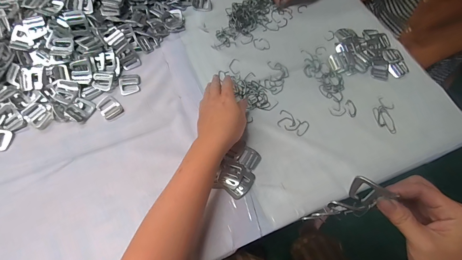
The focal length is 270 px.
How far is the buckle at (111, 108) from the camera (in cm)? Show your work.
Edges: (102, 98), (117, 116)
Physical size: about 4.2 cm
Size in the image = sqrt((117 - 102)^2 + (116 - 98)^2) = 23 px
Distance = focal length * physical size / size in the image = 270 * 4.2 / 23 = 49.3 cm
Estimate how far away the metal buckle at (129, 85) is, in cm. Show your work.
Edges: (118, 82), (140, 82)
Physical size: about 4.2 cm
Size in the image = 140 - 118 = 22 px
Distance = focal length * physical size / size in the image = 270 * 4.2 / 22 = 51.5 cm
